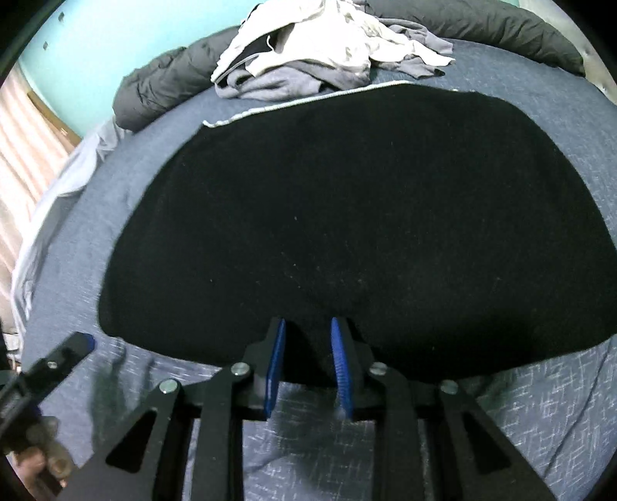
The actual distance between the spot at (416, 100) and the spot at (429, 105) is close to 1.6 cm.
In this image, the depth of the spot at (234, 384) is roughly 7.1 cm.
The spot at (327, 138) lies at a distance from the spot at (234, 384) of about 19.5 cm.
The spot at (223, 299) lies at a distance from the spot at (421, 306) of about 11.4 cm.
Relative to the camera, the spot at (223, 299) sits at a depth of 14.1 cm.
